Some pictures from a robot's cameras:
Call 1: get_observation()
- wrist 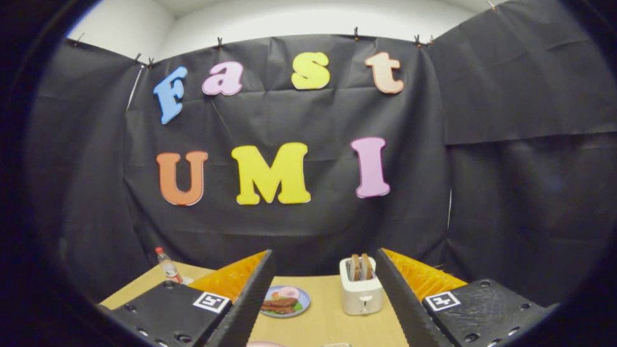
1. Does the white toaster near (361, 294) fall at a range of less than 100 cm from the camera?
yes
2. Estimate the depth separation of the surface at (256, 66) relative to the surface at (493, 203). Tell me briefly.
The surface at (256, 66) is farther by 31.9 cm.
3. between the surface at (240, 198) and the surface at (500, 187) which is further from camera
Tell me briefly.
Farther: the surface at (240, 198)
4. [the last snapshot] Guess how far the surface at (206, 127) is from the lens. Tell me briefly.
Looks like 89.3 cm.
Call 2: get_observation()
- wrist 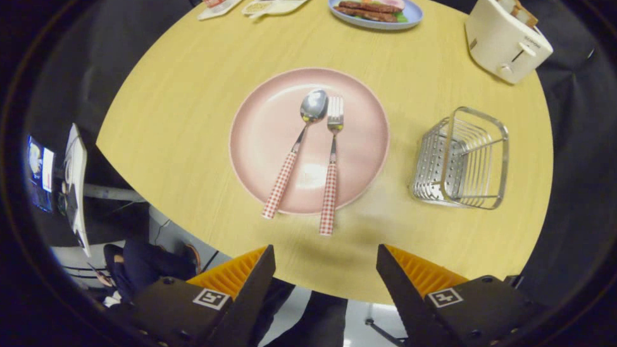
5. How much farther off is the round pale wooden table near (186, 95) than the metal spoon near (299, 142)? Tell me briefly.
Looks like 6.0 cm.
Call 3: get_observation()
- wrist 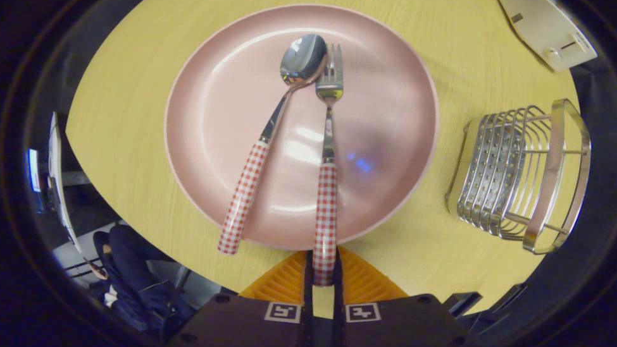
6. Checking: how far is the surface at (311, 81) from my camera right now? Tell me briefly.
It's about 13.3 cm away.
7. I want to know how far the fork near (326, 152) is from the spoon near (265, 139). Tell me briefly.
Around 4.1 cm, point to point.
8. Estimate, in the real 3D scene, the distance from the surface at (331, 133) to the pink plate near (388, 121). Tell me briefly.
About 4.3 cm.
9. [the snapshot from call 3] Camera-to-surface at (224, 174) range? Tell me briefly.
Close to 14.6 cm.
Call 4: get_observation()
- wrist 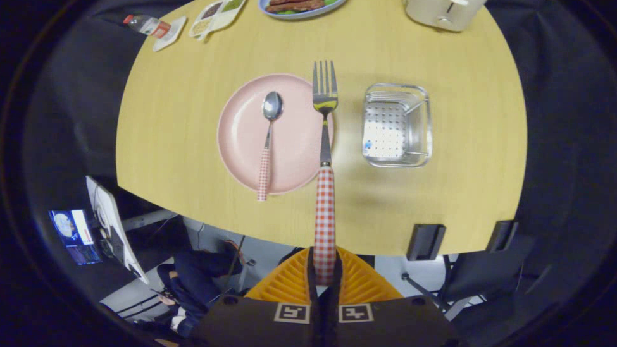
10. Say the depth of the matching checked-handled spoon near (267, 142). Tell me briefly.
Close to 31.3 cm.
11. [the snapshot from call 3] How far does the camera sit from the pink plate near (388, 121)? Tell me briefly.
About 13.1 cm.
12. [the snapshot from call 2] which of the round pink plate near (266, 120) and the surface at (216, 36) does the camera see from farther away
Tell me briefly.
The surface at (216, 36) lies farther out.
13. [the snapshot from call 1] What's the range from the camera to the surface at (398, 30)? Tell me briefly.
It's roughly 92.6 cm from the lens.
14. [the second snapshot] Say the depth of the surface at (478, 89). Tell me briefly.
The surface at (478, 89) sits about 22.7 cm away.
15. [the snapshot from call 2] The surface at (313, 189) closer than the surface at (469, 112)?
no
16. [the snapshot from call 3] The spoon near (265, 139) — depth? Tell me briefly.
I'd say 12.7 cm.
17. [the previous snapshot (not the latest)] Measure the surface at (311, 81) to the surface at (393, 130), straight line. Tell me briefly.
My estimate is 7.2 cm.
